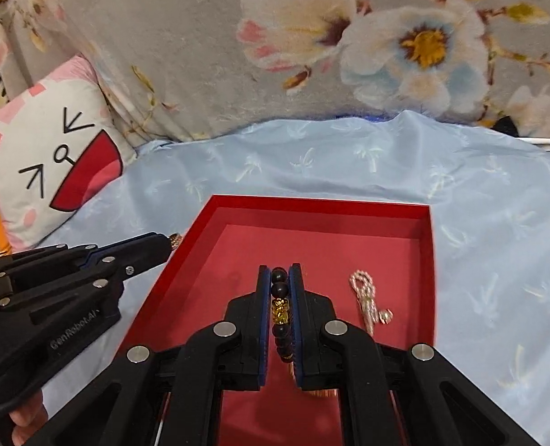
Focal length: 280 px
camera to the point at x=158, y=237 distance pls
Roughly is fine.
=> 161 mm
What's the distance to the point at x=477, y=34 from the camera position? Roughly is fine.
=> 223 mm
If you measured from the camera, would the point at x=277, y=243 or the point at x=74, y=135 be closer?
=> the point at x=277, y=243
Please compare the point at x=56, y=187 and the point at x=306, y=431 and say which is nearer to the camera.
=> the point at x=306, y=431
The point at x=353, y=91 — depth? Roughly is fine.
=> 376 mm
